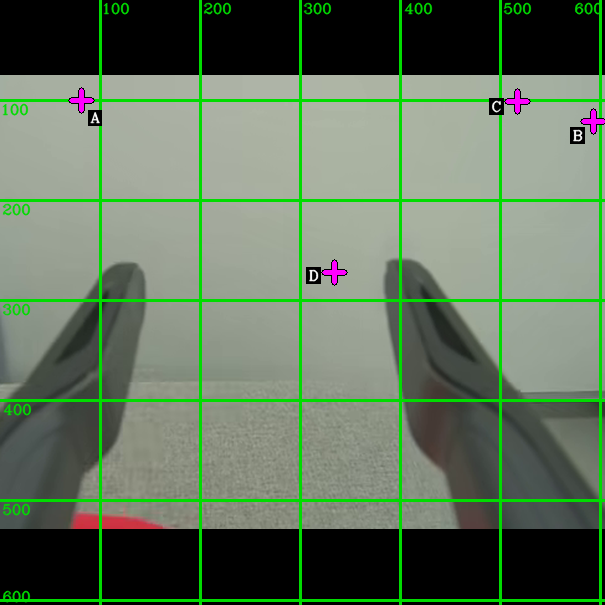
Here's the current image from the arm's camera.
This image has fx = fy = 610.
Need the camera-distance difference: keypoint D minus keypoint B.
Approximately 3.4 inches.

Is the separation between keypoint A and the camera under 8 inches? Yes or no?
No.

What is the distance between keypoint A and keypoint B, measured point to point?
~17.5 inches

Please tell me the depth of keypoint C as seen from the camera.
Maybe 20.6 inches.

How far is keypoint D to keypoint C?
Close to 9.0 inches.

